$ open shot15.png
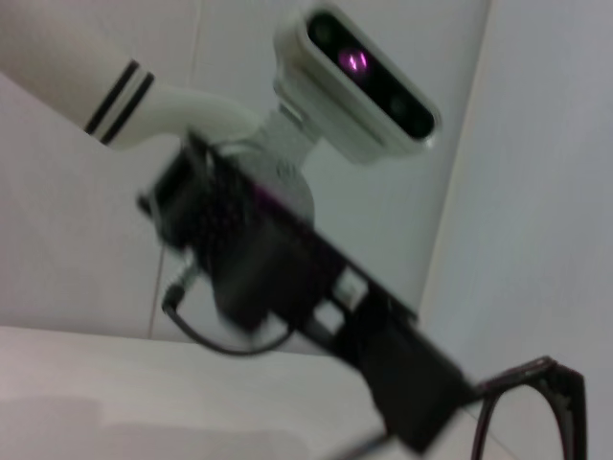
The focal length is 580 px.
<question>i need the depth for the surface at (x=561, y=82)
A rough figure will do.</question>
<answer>649 mm</answer>
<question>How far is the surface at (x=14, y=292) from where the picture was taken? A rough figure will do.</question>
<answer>699 mm</answer>
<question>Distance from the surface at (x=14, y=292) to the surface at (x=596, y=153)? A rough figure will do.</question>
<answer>665 mm</answer>
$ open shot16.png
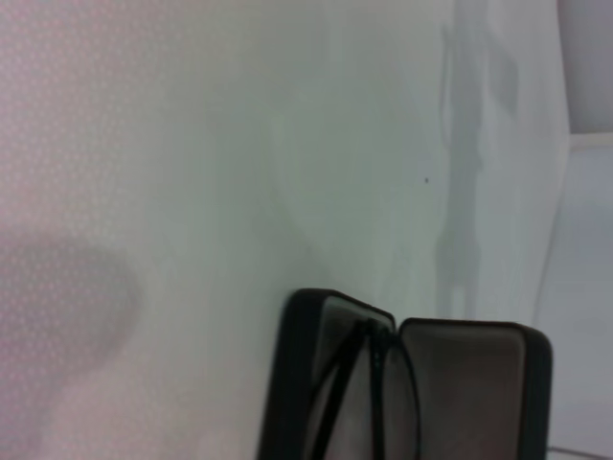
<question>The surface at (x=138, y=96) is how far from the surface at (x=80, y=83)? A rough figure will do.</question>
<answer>15 mm</answer>
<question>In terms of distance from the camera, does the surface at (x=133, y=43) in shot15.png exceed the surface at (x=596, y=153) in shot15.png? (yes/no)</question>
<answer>yes</answer>
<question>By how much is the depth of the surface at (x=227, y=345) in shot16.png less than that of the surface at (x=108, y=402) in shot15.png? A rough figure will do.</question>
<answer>403 mm</answer>
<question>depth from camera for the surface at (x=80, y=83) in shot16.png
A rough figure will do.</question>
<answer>121 mm</answer>
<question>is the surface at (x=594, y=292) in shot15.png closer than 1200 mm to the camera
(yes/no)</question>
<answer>yes</answer>
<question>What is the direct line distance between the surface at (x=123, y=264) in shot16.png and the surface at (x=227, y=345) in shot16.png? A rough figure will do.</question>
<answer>46 mm</answer>
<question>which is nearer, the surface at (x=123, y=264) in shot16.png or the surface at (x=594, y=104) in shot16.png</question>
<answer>the surface at (x=123, y=264) in shot16.png</answer>
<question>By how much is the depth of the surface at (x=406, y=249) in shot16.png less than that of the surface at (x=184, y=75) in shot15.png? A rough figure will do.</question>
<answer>423 mm</answer>
